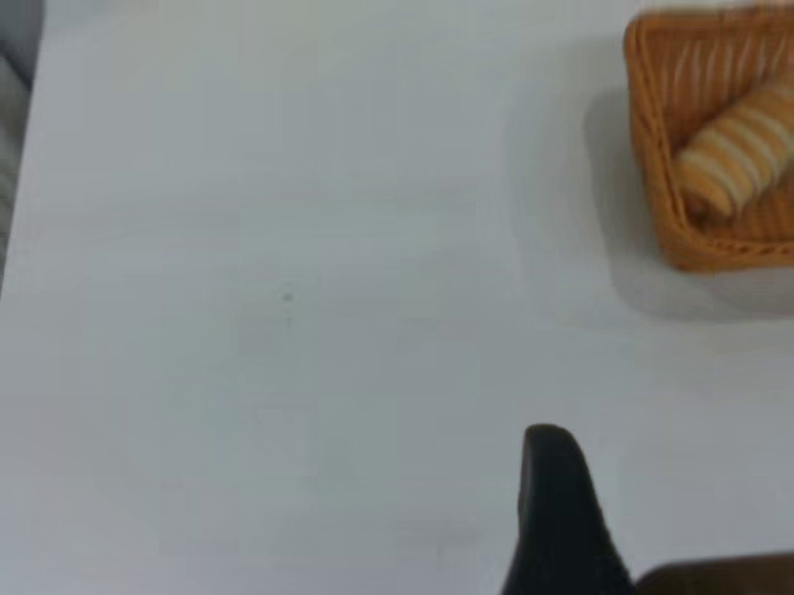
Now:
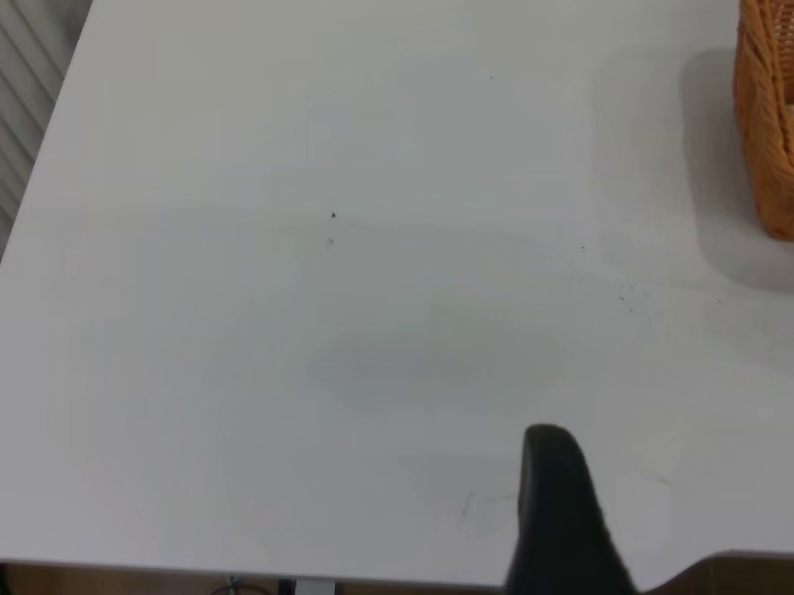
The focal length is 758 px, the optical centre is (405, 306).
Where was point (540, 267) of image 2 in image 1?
[478, 323]
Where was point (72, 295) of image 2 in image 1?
[57, 405]
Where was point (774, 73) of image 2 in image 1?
[660, 137]
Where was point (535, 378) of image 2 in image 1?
[484, 428]
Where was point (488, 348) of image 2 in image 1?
[440, 406]
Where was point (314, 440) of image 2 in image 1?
[297, 512]
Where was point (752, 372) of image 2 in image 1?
[669, 397]
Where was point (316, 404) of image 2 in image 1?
[294, 478]
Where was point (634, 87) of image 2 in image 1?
[543, 139]
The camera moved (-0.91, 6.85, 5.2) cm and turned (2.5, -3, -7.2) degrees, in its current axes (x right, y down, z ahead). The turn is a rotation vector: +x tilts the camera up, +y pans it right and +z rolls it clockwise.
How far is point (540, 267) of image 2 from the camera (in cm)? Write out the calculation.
Same point in image 1: (478, 323)
Lens distortion: small
Without the rotation = (478, 323) rotated by (-2.5, 3, 7.2) degrees = (514, 368)
Disparity in y = 368 - 267 = 101 px
Pixels from centre = 368 - 306 = 62 px
Depth = (focal length * move down - pixels from centre * move ahead) / disparity = (758 * 6.85 - 62 * 5.2) / 101 = (5192.3 - 322.4) / 101 = 4869.9 / 101 = 48.2 cm
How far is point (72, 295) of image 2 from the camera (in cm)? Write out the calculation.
Same point in image 1: (57, 405)
Lens distortion: small
Without the rotation = (57, 405) rotated by (-2.5, 3, 7.2) degrees = (91, 395)
Disparity in y = 395 - 295 = 100 px
Pixels from centre = 395 - 306 = 89 px
Depth = (focal length * move down - pixels from centre * move ahead) / disparity = (758 * 6.85 - 89 * 5.2) / 100 = (5192.3 - 462.8) / 100 = 4729.5 / 100 = 47.3 cm
